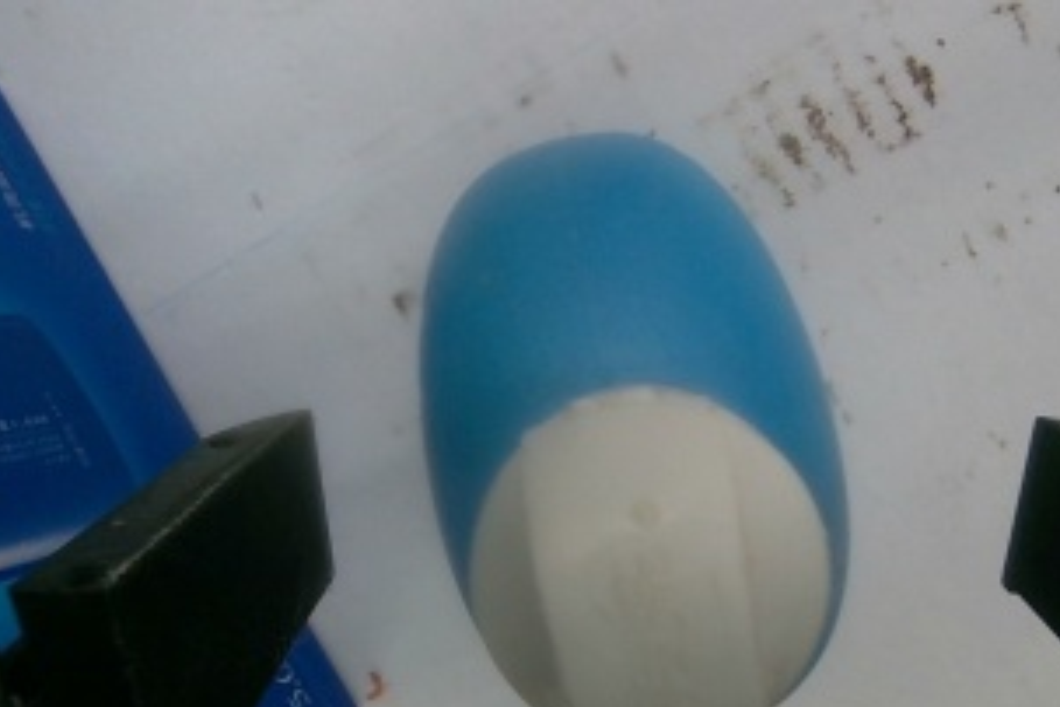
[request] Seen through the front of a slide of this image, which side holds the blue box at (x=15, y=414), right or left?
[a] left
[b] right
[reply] a
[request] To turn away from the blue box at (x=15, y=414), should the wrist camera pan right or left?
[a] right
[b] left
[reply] a
